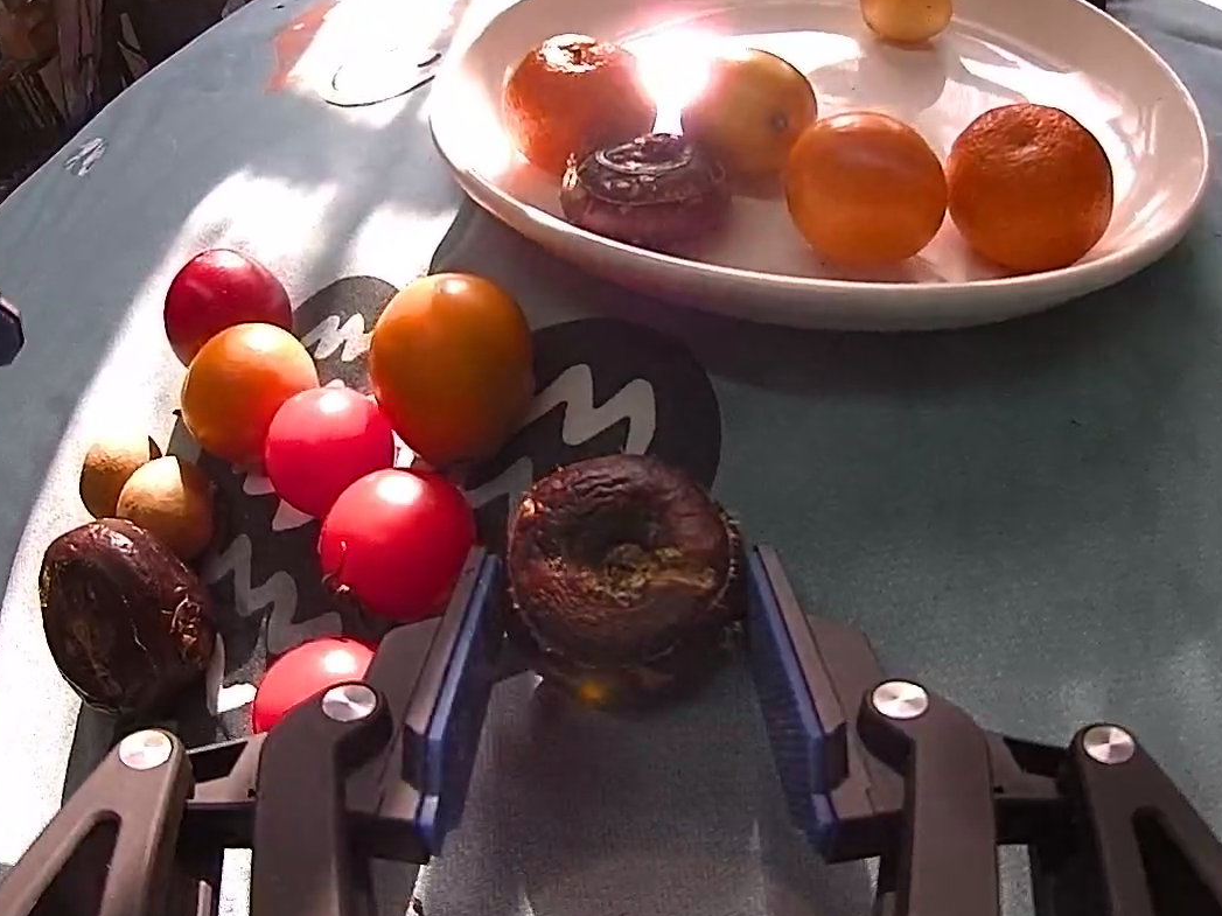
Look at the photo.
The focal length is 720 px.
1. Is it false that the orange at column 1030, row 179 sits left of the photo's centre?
Yes.
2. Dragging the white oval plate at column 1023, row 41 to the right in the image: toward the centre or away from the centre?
Away from the centre.
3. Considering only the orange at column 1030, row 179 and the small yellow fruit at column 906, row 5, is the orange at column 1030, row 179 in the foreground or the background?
The foreground.
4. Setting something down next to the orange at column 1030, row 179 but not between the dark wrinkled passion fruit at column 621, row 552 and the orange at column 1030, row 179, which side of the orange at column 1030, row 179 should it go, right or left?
Right.
